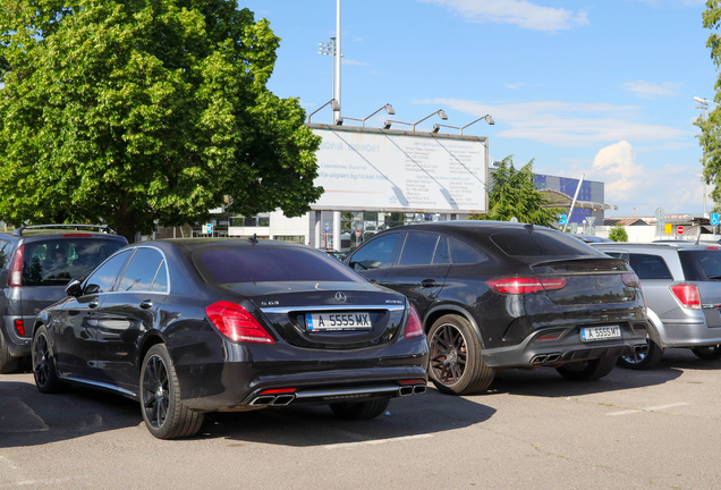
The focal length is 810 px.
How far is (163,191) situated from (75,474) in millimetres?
20876

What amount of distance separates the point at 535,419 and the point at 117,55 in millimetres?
20671

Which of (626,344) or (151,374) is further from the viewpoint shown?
(626,344)

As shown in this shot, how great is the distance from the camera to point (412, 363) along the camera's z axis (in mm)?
5848

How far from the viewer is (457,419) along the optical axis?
6641mm

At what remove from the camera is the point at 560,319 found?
735cm

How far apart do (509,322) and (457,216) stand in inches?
1576

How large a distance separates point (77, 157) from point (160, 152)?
7.84ft

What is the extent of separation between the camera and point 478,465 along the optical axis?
511 cm

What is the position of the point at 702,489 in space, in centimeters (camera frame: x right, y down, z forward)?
(193, 138, 456)

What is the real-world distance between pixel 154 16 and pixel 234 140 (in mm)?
4861

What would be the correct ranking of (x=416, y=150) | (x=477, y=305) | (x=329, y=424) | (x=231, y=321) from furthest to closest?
(x=416, y=150)
(x=477, y=305)
(x=329, y=424)
(x=231, y=321)

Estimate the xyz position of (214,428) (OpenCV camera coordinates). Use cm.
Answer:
(-114, 143, 630)

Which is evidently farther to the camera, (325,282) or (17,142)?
(17,142)

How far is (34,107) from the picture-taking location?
24.3 meters

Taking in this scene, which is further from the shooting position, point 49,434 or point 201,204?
point 201,204

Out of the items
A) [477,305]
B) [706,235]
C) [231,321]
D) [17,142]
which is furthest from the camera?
[706,235]

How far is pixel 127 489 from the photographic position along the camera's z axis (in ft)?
15.1

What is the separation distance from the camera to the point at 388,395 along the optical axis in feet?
18.8

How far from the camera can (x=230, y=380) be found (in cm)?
532

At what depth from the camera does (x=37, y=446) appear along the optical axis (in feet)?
18.6

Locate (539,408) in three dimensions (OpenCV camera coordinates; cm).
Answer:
(158, 145, 716)

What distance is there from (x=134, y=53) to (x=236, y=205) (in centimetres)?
658
